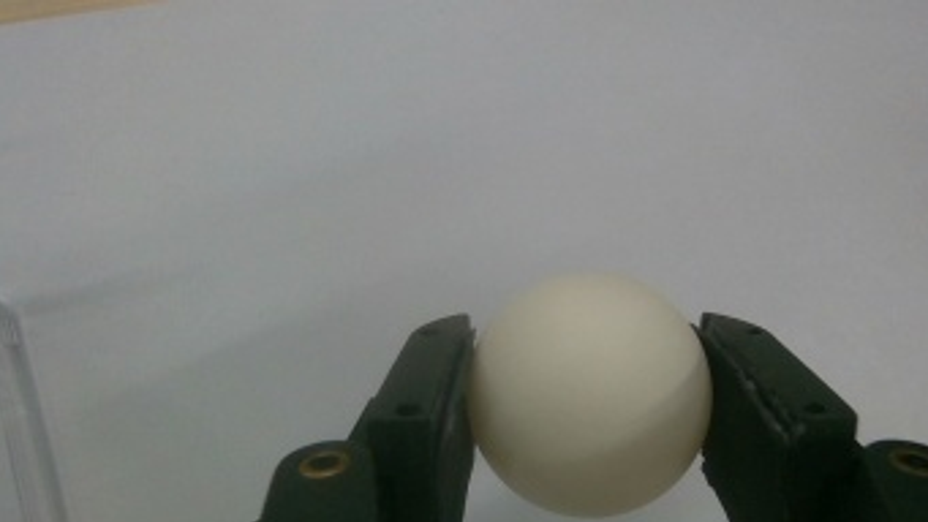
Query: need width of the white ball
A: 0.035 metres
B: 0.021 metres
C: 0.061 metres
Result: A
